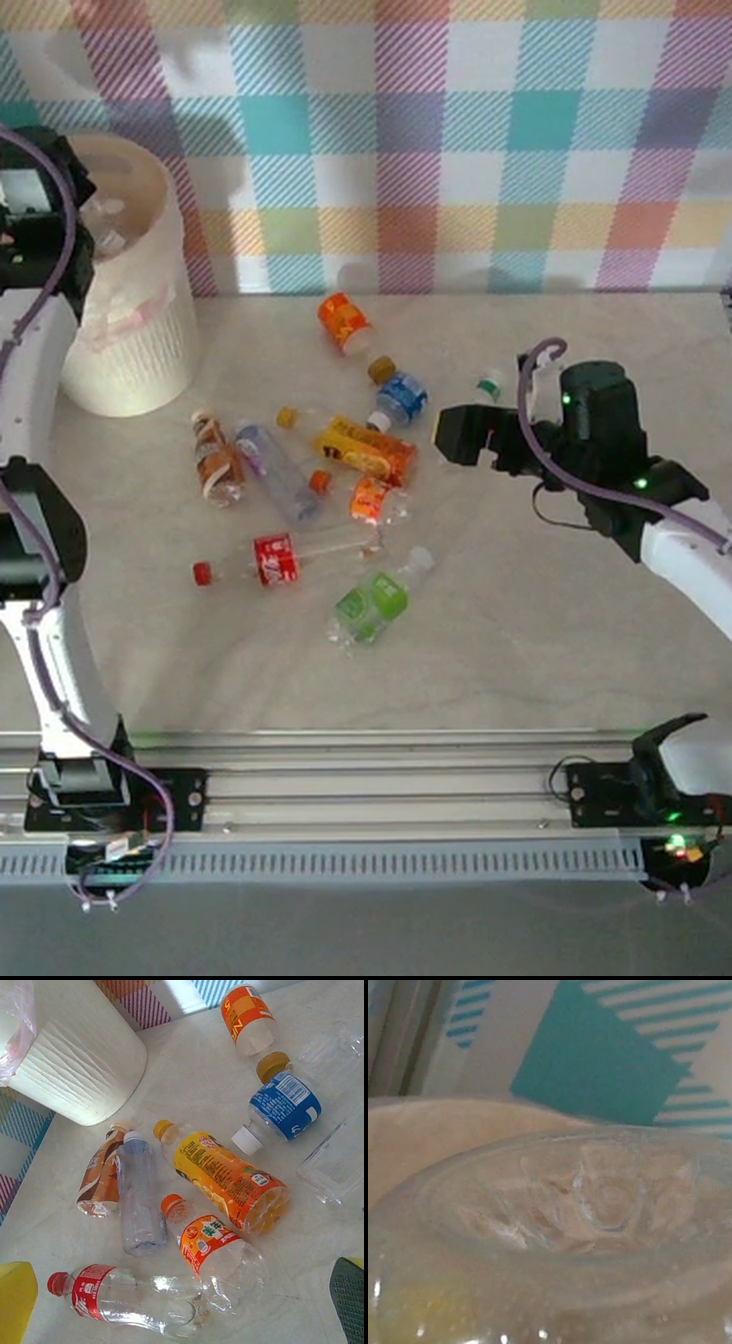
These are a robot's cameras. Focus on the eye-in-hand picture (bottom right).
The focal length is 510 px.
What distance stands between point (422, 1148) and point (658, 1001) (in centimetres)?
13.3

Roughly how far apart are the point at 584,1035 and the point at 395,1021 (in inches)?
4.93

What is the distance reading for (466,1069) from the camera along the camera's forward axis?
0.343 metres

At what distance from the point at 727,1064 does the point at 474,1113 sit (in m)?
0.123

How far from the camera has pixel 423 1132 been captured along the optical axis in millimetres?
220

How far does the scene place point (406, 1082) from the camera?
36.1cm

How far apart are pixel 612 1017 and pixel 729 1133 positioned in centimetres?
8.7

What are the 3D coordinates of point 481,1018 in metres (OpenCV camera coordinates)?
(-0.043, -0.090, 0.319)

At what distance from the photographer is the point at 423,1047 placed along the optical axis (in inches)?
13.57

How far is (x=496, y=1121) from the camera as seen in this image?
0.783ft

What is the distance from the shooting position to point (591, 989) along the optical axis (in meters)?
0.267

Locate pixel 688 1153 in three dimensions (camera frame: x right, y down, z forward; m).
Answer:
(0.034, -0.002, 0.124)

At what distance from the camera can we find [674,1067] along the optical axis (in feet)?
0.845

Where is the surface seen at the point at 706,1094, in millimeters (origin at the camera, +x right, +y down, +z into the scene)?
(80, -35, 253)

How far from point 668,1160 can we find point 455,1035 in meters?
0.247

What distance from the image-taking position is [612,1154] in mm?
117

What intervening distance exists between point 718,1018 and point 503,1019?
13.3cm

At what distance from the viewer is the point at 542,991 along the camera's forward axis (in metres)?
0.285
